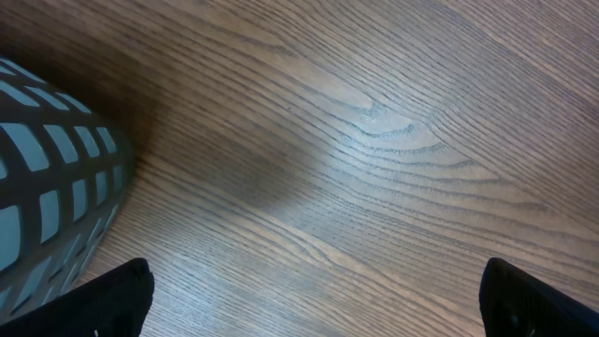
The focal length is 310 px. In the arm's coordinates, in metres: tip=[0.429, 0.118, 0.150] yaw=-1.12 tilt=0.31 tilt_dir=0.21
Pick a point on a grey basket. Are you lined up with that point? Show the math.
Grey basket: at (65, 149)
Where the gripper would land: (284, 181)
Offset right in the image ≈ -0.102 m
Offset up in the image ≈ 0.035 m
Image right, in the arm's axes = (cos(yaw), sin(yaw)) = (cos(-1.12), sin(-1.12)) = (0.436, -0.900)
Image up, in the arm's axes = (-sin(yaw), cos(yaw)) = (0.900, 0.436)
Move = offset right · image right + offset up · image up = -0.102 · (0.436, -0.900) + 0.035 · (0.900, 0.436) = (-0.013, 0.107) m
New position = tip + move = (0.429, 0.118) + (-0.013, 0.107) = (0.416, 0.225) m
Length of the move = √((-0.013)² + 0.107²) = 0.108 m
Lined up (within 0.02 m)? 0.108 ≥ 0.02, so no
